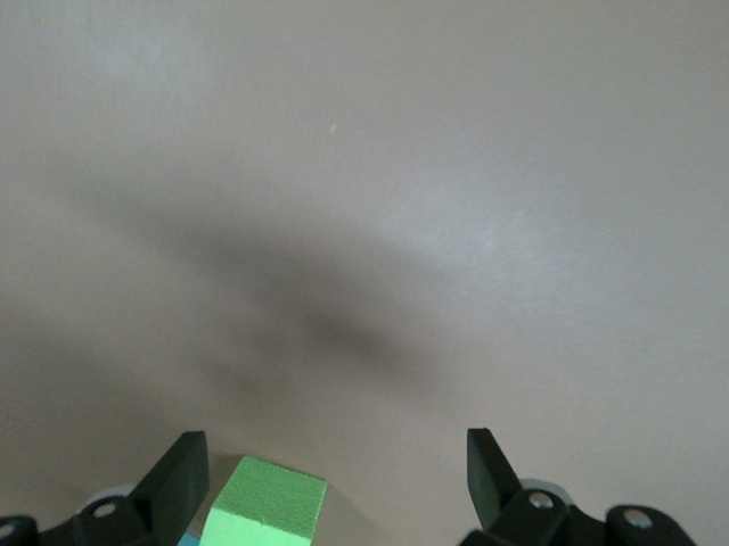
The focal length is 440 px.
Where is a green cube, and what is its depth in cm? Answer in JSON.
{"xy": [267, 505], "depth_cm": 25.4}
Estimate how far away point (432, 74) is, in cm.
27.3
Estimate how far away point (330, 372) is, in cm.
29.0
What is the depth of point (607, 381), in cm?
27.8
